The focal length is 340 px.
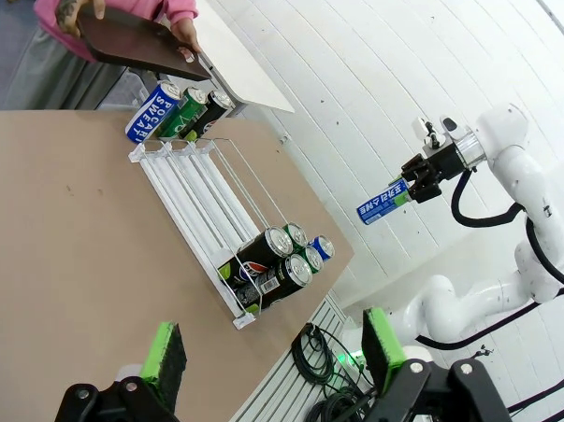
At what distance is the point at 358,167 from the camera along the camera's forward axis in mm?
2088

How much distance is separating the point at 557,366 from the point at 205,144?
8.619 feet

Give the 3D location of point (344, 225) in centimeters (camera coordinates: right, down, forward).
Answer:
(40.8, 9.4, 218.2)

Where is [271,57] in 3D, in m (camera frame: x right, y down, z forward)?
(-0.072, -1.064, 2.183)

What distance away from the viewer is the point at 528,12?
144.8 cm

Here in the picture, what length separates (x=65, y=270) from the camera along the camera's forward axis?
37.9 cm

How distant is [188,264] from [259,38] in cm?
208.9

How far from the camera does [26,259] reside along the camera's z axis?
33.7cm

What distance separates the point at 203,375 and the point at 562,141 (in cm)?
221.4

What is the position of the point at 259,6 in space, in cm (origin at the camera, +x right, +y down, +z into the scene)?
(-16.2, -147.4, 212.6)

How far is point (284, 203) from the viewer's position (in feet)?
3.206

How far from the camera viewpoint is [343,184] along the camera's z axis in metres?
2.148

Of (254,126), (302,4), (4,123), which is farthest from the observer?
(302,4)

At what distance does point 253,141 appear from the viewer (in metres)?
1.048

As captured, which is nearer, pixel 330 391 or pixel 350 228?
pixel 330 391

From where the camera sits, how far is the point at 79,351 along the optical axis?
1.091 ft

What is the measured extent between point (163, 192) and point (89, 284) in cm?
24.4

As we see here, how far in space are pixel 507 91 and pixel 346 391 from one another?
186.4 centimetres

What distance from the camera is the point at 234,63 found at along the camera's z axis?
1458 millimetres

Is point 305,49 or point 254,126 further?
point 305,49

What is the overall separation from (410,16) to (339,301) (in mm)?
1964

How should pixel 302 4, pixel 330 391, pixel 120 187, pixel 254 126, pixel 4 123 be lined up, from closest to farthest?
pixel 4 123 → pixel 120 187 → pixel 330 391 → pixel 254 126 → pixel 302 4

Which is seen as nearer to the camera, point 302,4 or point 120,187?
point 120,187
